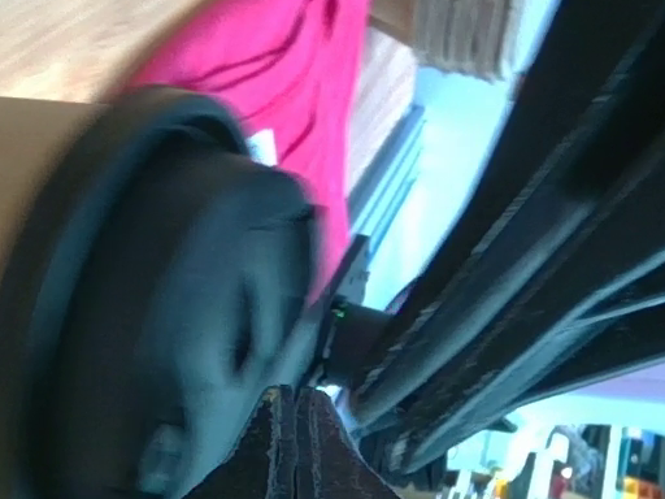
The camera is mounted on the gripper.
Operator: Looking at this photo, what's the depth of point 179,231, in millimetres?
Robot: approximately 121 millimetres
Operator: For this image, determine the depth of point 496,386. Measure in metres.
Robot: approximately 0.146 metres
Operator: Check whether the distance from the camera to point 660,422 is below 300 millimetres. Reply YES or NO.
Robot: NO
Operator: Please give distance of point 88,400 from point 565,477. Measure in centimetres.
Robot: approximately 465.6 centimetres
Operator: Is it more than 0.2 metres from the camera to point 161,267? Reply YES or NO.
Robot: NO
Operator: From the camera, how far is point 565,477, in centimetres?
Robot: approximately 443.7 centimetres
